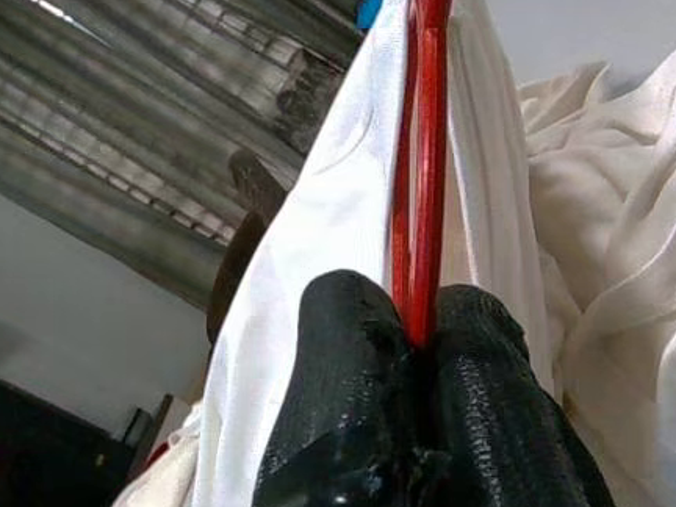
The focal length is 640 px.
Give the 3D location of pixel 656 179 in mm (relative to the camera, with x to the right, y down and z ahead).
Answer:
(103, -24, 202)

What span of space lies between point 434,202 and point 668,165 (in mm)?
150

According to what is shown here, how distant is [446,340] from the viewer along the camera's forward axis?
7.7 cm

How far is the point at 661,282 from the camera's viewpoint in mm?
177

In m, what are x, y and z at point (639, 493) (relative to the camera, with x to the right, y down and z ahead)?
(0.078, 0.062, 0.162)

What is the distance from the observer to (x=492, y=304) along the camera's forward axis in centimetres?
8.6

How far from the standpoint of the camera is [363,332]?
7.2 centimetres

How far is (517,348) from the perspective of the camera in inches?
3.12

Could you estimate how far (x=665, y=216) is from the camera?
194 millimetres

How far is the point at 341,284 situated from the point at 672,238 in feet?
0.422

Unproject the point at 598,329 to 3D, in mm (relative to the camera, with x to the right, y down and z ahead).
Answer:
(81, 24, 195)

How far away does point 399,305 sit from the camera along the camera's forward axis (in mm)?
89

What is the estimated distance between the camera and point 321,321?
0.253 feet

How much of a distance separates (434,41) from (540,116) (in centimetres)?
22.6

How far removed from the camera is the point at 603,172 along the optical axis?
22.8 centimetres

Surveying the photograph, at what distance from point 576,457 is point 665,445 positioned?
11.8 cm
